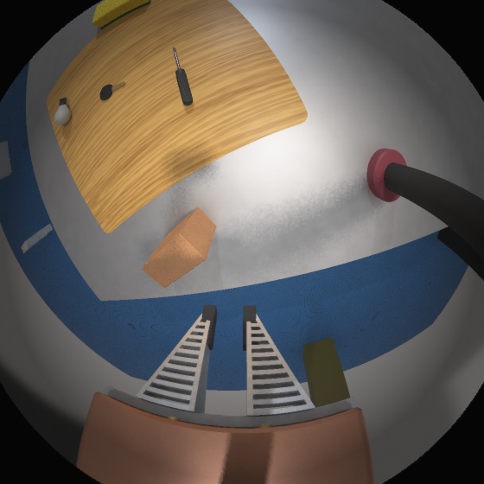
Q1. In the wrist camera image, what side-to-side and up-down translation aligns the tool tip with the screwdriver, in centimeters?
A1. 6.8 centimeters to the left; 19.5 centimeters up

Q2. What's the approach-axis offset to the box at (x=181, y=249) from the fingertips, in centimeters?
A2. 7.9 centimeters

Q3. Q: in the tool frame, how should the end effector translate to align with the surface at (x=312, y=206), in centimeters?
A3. 11.2 centimeters to the right; 1.9 centimeters up

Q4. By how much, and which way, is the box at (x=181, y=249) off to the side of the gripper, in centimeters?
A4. 5.8 centimeters to the left

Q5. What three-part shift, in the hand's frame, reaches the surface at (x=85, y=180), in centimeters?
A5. 27.8 centimeters to the left; 8.5 centimeters up; 16.5 centimeters forward

